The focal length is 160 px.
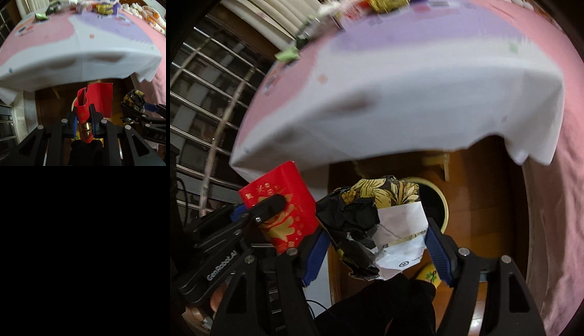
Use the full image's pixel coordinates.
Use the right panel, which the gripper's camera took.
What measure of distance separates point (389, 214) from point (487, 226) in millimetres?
704

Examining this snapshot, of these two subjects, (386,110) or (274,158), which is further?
(274,158)

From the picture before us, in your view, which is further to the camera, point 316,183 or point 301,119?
point 316,183

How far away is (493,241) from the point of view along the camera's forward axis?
53.3 cm

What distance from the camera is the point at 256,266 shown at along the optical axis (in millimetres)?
54

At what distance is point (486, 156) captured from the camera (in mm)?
633

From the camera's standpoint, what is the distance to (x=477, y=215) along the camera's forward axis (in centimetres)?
59.6

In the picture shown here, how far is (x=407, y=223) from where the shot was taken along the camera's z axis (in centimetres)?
9.8

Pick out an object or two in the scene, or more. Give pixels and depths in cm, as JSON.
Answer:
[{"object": "yellow-rimmed bin", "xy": [442, 204], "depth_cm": 46.6}, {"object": "soft black-and-gold crumpled wrapper wad", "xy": [372, 214], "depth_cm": 9.8}]

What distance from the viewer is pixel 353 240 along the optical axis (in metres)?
0.09

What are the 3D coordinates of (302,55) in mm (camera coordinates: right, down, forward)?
(-170, -277, 248)

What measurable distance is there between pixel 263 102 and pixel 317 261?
367 millimetres

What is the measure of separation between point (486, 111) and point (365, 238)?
16.9 centimetres

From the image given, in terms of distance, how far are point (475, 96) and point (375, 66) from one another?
0.10 m

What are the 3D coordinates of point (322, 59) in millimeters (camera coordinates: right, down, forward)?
(-86, -182, 184)

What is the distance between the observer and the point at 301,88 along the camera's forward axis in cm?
17.9

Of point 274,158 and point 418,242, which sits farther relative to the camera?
point 274,158

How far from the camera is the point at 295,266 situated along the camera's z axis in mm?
64
